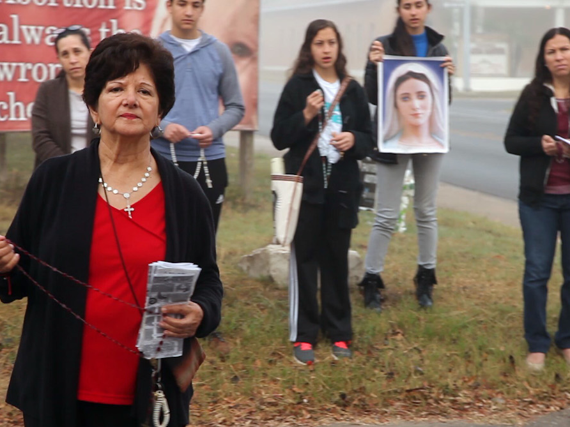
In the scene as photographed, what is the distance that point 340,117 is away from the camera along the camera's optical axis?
5.62m

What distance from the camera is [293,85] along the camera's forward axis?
5609 millimetres

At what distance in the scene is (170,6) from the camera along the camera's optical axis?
554cm

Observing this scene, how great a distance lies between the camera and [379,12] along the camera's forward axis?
61279 millimetres

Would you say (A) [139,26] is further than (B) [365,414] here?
Yes

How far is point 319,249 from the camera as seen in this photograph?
573 cm

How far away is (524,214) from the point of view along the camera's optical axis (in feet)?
18.6

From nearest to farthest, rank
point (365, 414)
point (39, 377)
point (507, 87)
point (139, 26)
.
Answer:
point (39, 377)
point (365, 414)
point (139, 26)
point (507, 87)

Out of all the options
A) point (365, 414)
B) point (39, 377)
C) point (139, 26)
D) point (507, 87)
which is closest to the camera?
point (39, 377)

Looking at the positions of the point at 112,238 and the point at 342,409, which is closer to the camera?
the point at 112,238

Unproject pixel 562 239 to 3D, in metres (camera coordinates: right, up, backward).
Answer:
(1.77, -0.17, -5.72)

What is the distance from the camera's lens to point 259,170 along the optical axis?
46.1ft

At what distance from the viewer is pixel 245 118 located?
412 inches

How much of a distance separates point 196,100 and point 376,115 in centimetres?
150

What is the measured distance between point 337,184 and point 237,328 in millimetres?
1263

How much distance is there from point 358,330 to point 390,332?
8.7 inches

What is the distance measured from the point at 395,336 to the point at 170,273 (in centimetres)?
362

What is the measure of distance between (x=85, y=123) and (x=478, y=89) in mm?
49023

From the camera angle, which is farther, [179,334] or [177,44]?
[177,44]

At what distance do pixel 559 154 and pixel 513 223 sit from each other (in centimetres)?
629

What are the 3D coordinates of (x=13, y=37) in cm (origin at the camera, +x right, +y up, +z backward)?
(-271, 175, -900)

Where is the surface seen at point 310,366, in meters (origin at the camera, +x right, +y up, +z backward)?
(0.16, -0.94, -5.53)

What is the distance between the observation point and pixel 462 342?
19.7 feet
